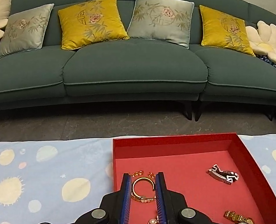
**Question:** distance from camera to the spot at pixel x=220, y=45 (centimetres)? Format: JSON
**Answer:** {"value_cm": 109.1}

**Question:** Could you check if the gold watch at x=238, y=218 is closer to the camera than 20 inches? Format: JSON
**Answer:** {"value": true}

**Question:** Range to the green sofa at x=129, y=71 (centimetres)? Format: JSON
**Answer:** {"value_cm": 80.2}

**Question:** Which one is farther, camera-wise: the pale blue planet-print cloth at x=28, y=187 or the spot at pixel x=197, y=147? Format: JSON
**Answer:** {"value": "spot at pixel x=197, y=147"}

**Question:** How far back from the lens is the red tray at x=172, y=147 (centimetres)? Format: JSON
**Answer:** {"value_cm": 31.4}

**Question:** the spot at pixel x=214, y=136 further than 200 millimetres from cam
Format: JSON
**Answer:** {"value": true}

